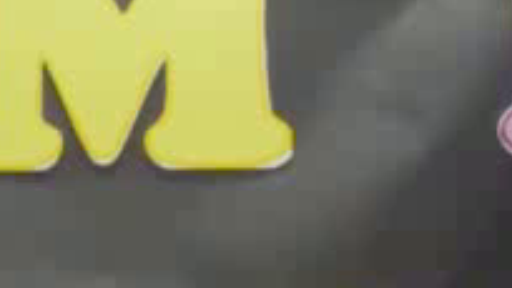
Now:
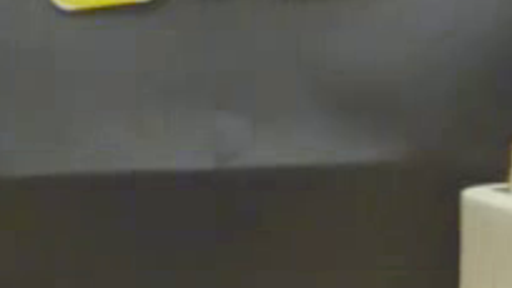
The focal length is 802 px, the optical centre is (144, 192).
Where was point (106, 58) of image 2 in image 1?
[3, 217]
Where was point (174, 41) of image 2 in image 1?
[63, 208]
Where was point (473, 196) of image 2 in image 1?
out of view
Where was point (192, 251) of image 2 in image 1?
out of view
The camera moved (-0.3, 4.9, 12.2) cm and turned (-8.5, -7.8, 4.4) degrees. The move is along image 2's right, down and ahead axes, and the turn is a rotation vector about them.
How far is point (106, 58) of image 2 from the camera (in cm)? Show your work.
Same point in image 1: (3, 217)
Lens distortion: too large to triangulate
Estimated depth ~ 74.2 cm
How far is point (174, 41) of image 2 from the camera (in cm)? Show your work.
Same point in image 1: (63, 208)
Lens distortion: too large to triangulate
Estimated depth ~ 72.7 cm
